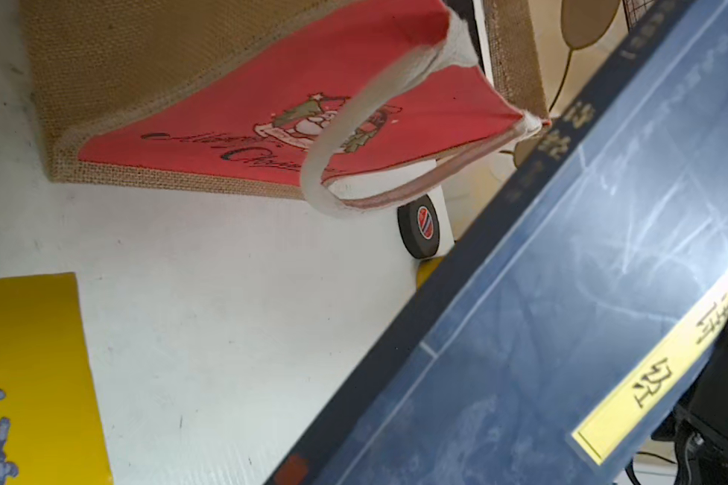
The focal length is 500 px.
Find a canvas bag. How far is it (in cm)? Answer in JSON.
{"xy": [233, 9], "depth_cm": 24.0}
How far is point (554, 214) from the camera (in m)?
0.117
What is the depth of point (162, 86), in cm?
24.2
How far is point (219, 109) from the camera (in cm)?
27.5
